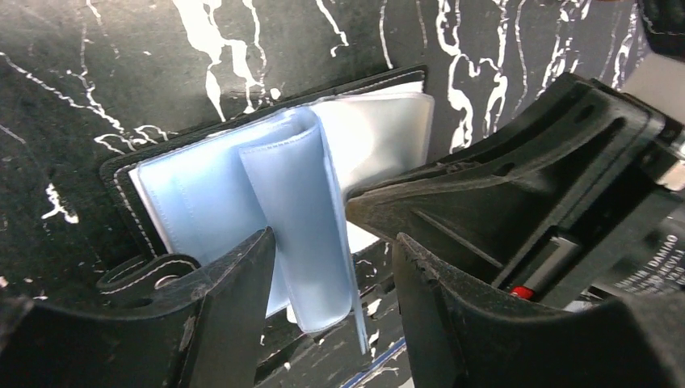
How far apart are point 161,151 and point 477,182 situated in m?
0.128

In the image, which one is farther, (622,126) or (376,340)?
(376,340)

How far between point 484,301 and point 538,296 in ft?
0.313

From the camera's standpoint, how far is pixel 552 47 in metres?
0.271

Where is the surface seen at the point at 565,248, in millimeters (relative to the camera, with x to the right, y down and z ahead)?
(90, 20, 136)

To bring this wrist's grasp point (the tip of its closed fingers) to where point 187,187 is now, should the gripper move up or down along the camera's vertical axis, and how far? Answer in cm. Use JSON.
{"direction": "up", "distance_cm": 2.2}

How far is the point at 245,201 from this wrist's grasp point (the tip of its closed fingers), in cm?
4.1

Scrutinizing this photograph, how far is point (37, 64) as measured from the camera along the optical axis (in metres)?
0.105

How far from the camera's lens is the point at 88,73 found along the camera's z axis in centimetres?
11.3

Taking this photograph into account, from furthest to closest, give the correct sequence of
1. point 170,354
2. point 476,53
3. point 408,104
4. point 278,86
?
point 476,53 → point 408,104 → point 278,86 → point 170,354

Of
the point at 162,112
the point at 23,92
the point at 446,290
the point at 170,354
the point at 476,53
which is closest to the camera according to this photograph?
the point at 170,354

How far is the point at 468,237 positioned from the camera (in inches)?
6.30

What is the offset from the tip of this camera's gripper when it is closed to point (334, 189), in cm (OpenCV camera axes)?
(0.2, -2.1, 0.2)

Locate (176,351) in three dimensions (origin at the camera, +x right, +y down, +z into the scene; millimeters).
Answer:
(-28, 27, 61)

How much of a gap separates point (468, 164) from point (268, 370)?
16.9cm

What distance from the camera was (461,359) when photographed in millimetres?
68

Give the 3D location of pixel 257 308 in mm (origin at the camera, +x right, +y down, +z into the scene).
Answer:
(-27, 38, 121)

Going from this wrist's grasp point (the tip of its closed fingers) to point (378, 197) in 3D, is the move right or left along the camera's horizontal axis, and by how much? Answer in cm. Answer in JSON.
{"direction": "right", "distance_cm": 2.3}

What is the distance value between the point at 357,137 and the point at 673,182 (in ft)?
0.389

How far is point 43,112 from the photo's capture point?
11.0 cm

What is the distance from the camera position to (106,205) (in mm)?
130

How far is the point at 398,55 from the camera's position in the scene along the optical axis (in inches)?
7.30

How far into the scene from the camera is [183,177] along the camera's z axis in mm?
139

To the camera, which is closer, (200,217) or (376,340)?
(200,217)

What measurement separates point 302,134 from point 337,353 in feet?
0.590

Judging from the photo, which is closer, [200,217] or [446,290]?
[446,290]

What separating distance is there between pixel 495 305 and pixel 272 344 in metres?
0.164
